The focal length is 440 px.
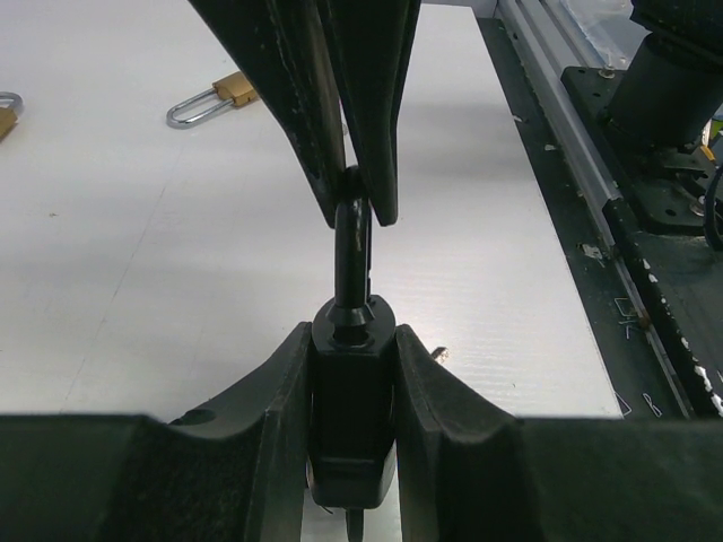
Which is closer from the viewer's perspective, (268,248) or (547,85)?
(268,248)

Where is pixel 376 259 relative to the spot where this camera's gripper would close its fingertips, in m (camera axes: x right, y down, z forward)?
(0.011, -0.028, 0.092)

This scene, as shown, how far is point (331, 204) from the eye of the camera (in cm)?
11.6

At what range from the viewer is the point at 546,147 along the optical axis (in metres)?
0.350

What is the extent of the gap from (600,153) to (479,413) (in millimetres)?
305

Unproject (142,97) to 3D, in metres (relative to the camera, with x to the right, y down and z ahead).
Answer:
(-0.169, -0.137, 0.331)

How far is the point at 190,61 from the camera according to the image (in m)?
0.370

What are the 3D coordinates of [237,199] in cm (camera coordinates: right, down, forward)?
(-7.6, -4.7, 26.5)

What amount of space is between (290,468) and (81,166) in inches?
10.84

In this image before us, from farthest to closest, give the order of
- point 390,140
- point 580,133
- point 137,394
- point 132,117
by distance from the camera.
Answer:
point 580,133 → point 132,117 → point 137,394 → point 390,140

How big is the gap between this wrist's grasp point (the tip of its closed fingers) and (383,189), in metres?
0.055

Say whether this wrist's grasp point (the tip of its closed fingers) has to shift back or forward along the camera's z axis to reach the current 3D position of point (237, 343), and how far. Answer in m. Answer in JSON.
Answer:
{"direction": "forward", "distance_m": 0.053}

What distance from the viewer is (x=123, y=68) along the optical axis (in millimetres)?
358

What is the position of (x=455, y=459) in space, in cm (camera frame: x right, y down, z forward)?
(1.0, 1.9, 4.6)

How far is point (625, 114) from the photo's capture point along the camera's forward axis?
30.5 cm

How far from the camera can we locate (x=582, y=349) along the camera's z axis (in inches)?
8.34

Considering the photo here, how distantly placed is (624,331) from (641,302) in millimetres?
23

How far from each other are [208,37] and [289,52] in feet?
1.272

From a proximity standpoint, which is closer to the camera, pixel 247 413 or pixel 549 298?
pixel 247 413

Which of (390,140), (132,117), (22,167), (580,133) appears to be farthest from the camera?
(580,133)

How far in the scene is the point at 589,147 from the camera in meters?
0.322

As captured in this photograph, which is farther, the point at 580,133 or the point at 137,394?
the point at 580,133

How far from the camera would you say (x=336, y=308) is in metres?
0.117

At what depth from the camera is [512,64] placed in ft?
1.447

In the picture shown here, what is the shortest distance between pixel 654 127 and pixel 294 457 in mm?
326

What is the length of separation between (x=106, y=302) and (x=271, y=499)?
0.609ft

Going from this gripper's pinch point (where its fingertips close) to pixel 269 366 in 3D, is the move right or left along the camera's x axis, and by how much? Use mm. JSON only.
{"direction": "left", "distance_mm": 19}
